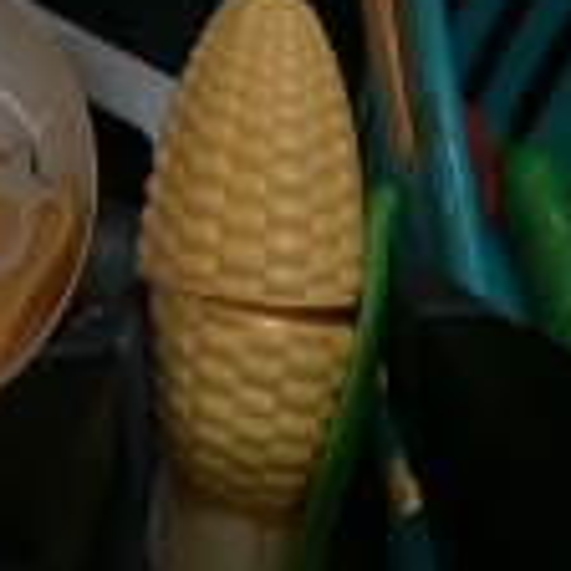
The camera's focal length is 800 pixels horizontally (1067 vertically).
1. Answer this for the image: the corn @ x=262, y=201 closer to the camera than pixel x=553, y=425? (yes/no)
no
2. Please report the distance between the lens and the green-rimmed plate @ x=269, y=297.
I can't answer that: there isn't a green-rimmed plate in the photo.
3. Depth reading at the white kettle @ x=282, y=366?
I can't tell, because I don't see any white kettle.
